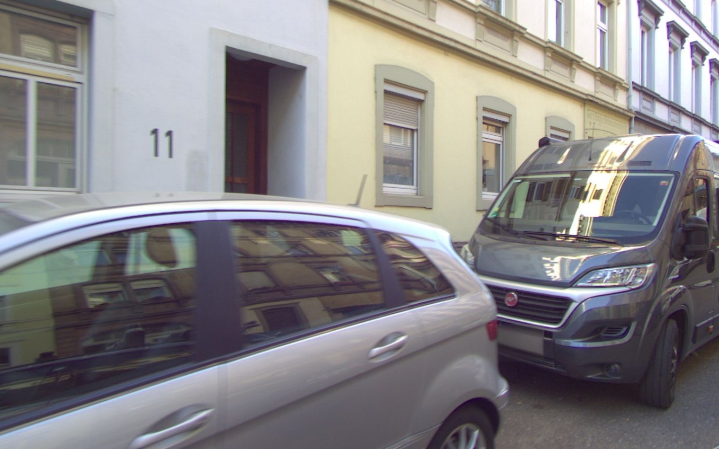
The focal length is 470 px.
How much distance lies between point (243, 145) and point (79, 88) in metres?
2.59

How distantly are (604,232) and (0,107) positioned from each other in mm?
5996

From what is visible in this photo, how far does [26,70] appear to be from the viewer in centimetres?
451

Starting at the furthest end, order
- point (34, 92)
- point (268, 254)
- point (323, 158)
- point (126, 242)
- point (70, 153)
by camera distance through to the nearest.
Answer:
1. point (323, 158)
2. point (70, 153)
3. point (34, 92)
4. point (268, 254)
5. point (126, 242)

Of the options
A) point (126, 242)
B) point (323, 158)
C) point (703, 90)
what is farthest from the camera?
point (703, 90)

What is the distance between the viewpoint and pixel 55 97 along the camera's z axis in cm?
504

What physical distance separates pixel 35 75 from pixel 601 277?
18.4 ft

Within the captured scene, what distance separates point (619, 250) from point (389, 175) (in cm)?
430

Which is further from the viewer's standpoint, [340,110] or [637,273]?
[340,110]

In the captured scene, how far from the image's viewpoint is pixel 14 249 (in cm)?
127

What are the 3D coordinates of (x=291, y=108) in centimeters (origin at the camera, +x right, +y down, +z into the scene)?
(-97, -161, 668)

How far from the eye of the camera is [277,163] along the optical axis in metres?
6.97

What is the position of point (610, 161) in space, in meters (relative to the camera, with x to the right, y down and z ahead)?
(2.61, -0.63, 4.92)

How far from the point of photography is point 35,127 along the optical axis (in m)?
4.57

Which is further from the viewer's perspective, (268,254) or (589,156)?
(589,156)

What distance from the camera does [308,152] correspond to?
6398 mm

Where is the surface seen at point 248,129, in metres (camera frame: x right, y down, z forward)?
(-1.70, -1.40, 7.15)

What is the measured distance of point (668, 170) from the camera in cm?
446

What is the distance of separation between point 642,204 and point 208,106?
5035mm

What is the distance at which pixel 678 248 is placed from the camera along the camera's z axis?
4.01 m

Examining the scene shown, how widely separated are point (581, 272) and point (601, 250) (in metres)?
0.26

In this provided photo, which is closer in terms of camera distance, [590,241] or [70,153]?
[590,241]

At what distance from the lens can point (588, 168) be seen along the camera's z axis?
16.4 ft
